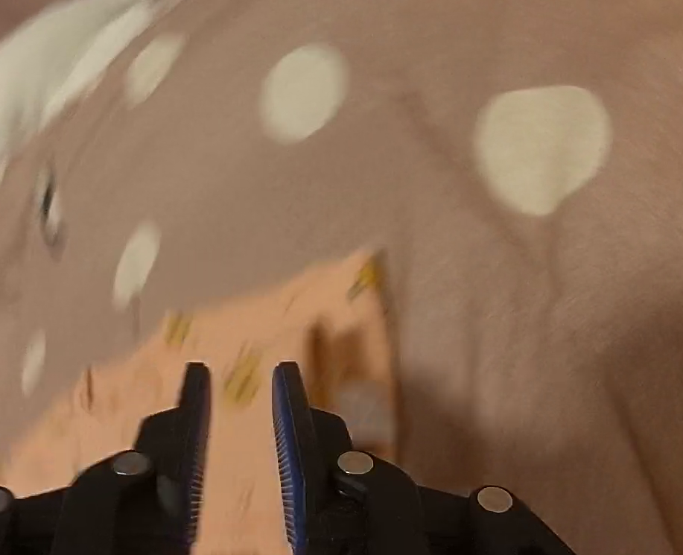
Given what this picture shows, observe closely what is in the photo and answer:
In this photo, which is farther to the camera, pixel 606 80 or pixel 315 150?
pixel 315 150

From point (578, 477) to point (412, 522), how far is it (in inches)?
3.49

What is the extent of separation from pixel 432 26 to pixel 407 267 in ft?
0.522

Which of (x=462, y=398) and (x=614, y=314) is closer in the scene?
(x=614, y=314)

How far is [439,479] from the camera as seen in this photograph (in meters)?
0.151

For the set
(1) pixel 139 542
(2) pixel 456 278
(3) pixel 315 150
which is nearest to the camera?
(1) pixel 139 542

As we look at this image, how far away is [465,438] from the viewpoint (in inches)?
6.00

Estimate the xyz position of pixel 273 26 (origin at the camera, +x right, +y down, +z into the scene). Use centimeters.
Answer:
(-4.4, -19.1, 31.2)

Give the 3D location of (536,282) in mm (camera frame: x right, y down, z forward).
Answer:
(74, 2, 164)

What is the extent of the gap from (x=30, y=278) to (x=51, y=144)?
0.544 feet

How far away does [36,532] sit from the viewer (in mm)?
58

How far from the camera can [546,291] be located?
16.0 cm

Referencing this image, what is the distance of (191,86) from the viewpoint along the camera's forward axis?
1.131 feet

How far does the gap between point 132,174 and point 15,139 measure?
0.986ft

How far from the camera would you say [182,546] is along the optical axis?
0.065 m

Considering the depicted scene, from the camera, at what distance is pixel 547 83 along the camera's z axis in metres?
0.194

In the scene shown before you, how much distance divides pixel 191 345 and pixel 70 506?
20.5 centimetres

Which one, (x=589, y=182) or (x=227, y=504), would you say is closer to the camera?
(x=589, y=182)

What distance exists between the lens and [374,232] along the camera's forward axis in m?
0.227

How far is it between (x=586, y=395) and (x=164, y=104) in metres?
0.372

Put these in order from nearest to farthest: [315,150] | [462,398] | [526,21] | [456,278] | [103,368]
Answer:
[462,398] < [456,278] < [526,21] < [315,150] < [103,368]

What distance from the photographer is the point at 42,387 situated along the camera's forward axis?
389mm

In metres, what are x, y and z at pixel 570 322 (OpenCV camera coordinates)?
(0.082, 0.016, 0.149)
